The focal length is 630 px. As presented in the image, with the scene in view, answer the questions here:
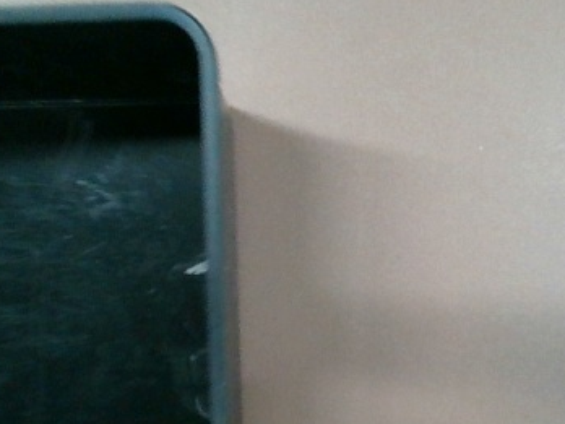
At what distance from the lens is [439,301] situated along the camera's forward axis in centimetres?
25.3

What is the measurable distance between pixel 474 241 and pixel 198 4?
14.2 cm

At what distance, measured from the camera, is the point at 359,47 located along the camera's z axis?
9.85 inches

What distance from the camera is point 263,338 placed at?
25.7 cm

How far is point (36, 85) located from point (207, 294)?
0.100m

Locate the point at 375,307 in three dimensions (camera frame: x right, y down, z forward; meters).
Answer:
(0.038, 0.039, 0.254)

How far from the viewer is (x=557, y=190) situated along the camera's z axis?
0.817 ft

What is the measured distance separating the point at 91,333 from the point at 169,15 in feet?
0.510

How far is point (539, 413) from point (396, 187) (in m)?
0.113

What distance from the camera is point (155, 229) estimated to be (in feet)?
0.839

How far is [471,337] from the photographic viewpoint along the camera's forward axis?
25.3cm

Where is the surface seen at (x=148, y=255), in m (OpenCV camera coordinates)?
(-0.054, 0.018, 0.256)

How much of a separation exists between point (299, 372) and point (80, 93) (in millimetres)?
138

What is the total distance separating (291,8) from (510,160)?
103 millimetres

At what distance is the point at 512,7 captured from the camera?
9.72 inches

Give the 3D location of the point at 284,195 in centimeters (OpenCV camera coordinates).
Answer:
(0.1, -0.6, 25.4)

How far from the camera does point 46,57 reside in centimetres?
18.4

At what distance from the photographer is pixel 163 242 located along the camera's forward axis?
25.6 centimetres
